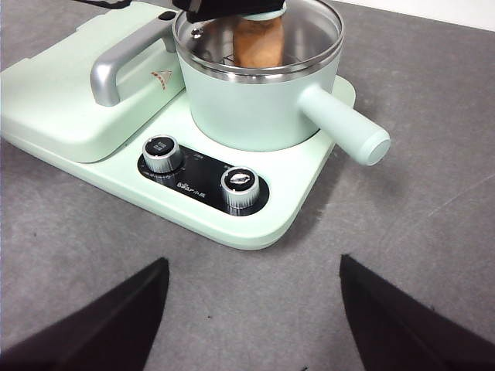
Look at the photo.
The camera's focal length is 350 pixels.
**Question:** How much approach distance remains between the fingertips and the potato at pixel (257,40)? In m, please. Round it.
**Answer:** 0.24 meters.

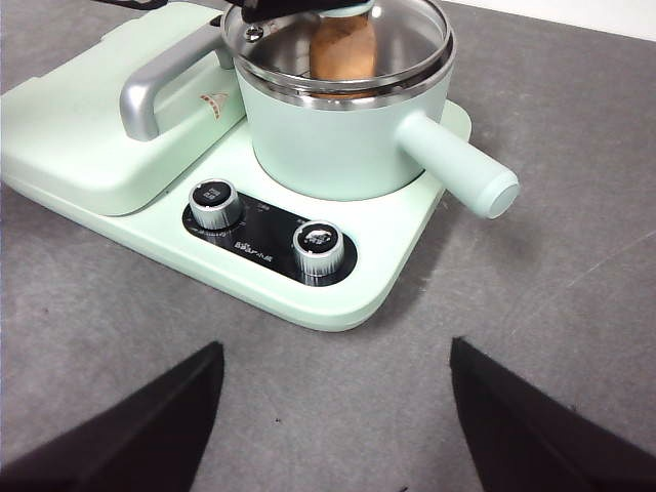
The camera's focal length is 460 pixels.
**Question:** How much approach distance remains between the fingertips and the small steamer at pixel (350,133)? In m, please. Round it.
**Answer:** 0.20 meters.

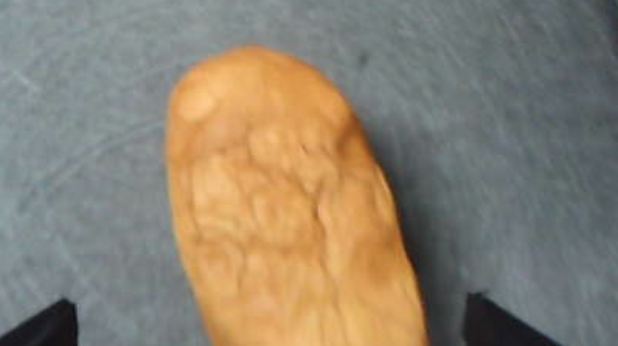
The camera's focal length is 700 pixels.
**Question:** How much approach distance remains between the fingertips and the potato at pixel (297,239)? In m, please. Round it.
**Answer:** 0.03 meters.

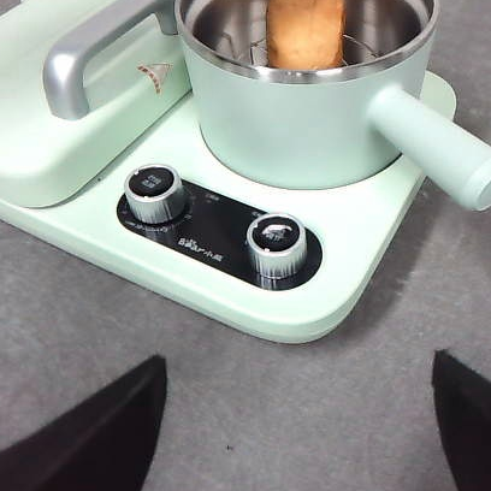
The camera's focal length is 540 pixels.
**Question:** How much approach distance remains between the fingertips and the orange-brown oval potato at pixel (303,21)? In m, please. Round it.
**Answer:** 0.24 meters.

